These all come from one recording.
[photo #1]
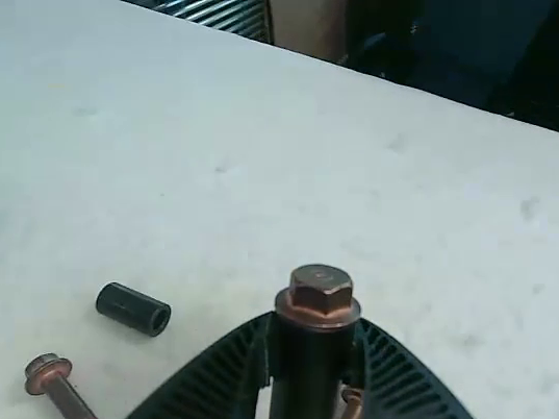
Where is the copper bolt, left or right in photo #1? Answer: left
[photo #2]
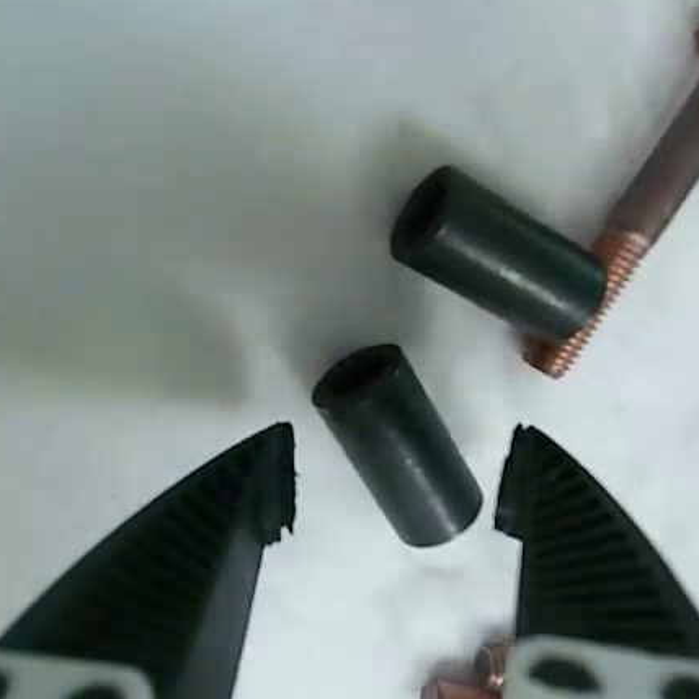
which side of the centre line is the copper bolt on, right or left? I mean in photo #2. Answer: right
